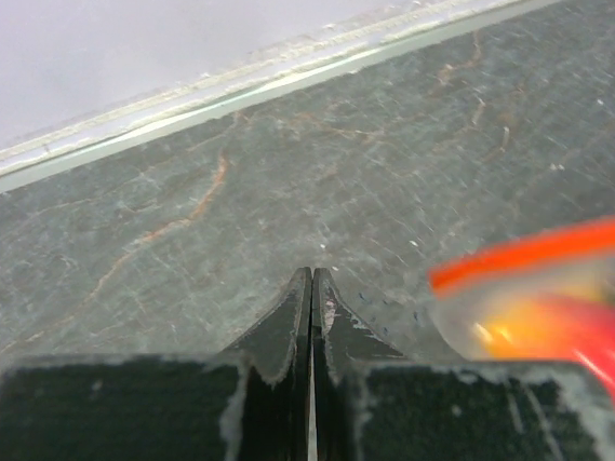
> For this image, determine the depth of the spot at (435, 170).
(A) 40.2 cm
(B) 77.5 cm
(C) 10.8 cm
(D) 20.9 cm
(A)
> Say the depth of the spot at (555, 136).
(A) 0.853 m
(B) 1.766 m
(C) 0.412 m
(C)
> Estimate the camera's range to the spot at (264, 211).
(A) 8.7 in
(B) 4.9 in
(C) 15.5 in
(C)
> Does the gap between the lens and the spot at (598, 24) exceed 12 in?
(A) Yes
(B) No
(A)
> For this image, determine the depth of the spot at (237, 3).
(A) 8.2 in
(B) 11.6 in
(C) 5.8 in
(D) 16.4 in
(D)
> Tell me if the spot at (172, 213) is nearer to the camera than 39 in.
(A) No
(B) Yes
(B)
